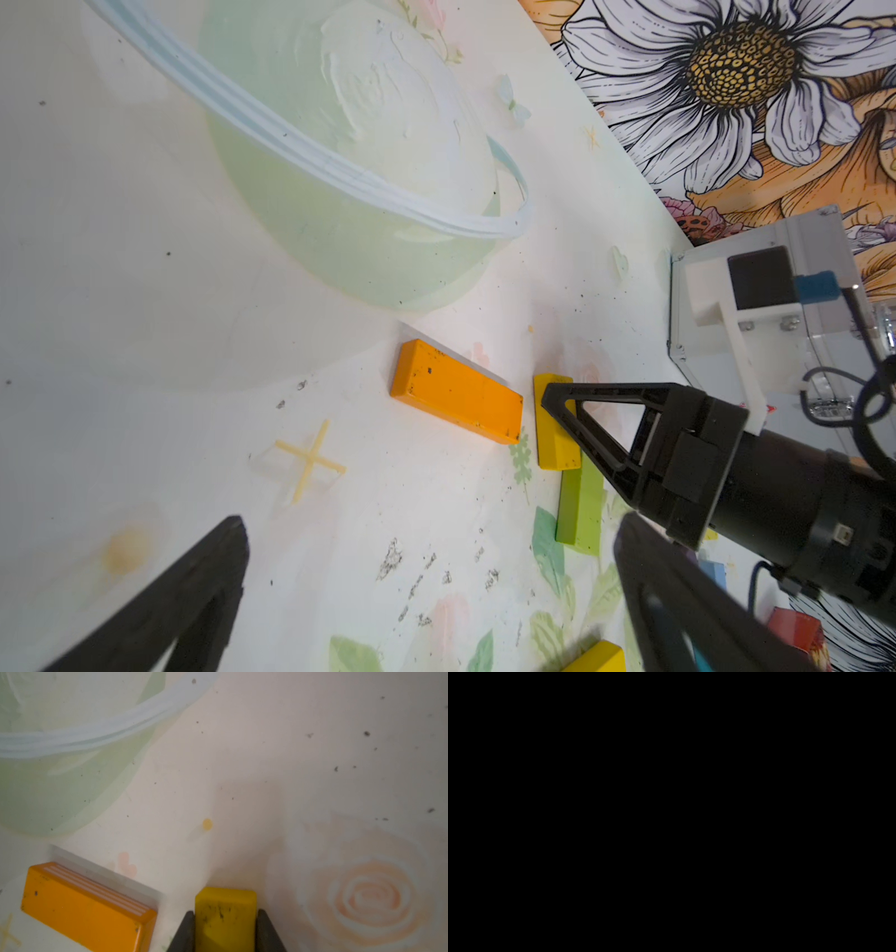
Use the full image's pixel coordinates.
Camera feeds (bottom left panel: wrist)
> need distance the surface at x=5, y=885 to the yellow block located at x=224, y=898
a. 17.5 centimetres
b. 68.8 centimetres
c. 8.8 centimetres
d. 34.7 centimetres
a
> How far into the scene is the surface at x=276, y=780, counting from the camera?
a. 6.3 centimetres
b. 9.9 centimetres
b
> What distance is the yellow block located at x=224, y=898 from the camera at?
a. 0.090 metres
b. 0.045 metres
a
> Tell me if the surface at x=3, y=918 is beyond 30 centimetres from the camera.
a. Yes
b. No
b
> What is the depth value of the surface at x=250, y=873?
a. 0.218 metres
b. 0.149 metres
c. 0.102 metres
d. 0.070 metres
c
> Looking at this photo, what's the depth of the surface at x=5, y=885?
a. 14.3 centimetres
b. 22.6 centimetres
a
